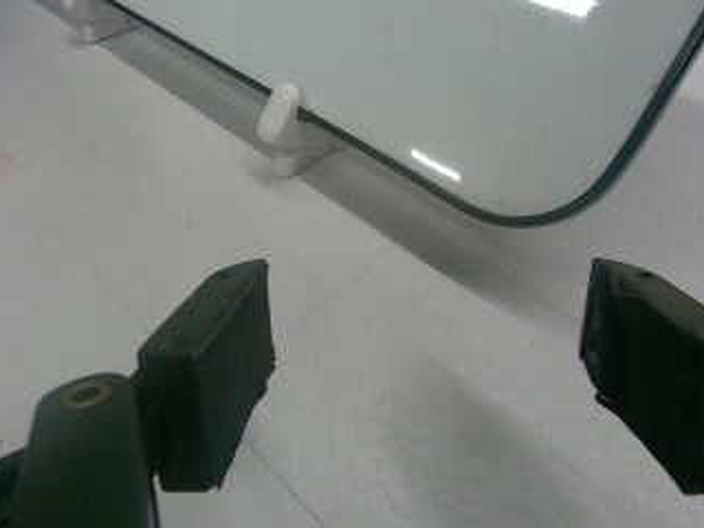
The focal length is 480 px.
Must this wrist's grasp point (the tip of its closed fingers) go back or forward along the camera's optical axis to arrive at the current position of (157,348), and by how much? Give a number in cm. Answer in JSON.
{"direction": "back", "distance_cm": 4.4}

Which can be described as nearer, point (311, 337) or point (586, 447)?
point (586, 447)

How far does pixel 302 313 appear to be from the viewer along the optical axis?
0.513 feet

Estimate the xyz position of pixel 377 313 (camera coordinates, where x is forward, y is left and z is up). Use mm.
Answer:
(154, -8, -16)

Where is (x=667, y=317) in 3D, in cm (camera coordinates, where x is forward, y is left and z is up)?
(7.1, -4.9, -0.8)

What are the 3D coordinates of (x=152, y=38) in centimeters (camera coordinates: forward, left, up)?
(27.6, 11.2, 12.7)

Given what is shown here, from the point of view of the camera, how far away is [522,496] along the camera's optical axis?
11.8 cm

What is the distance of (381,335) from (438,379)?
0.073 feet

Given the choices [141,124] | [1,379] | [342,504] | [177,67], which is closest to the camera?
[342,504]

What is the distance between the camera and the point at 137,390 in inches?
2.69

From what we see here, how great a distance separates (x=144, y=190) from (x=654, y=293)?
183 mm

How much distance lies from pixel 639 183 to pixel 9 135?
0.274m

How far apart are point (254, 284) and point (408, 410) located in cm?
6.7

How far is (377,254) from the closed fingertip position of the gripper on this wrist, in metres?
0.059

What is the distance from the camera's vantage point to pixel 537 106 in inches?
5.13

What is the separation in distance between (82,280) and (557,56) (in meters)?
0.167

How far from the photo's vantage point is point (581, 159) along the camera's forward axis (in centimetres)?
12.5

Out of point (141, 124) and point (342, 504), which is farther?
point (141, 124)

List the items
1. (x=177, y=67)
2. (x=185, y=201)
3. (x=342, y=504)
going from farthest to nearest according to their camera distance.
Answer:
1. (x=177, y=67)
2. (x=185, y=201)
3. (x=342, y=504)

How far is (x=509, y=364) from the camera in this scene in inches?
5.51

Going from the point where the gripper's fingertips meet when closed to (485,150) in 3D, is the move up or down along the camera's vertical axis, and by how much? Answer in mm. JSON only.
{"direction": "up", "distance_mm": 40}

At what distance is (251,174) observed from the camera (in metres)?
0.199

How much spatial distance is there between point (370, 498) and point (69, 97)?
234 mm

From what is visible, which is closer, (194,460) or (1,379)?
(194,460)

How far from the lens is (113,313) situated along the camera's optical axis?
0.527 feet

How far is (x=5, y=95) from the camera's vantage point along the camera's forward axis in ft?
0.807

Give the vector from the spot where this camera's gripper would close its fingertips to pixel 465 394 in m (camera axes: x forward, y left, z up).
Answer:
(0.024, -0.016, -0.031)
